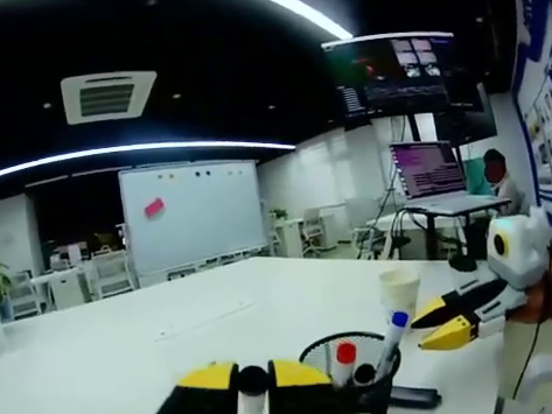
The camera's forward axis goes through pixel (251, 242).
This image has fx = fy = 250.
in camera coordinates (x right, y down, z forward), what is the position of the paper cup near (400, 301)? use centimeters. Answer: 22.6, 9.1, 31.9
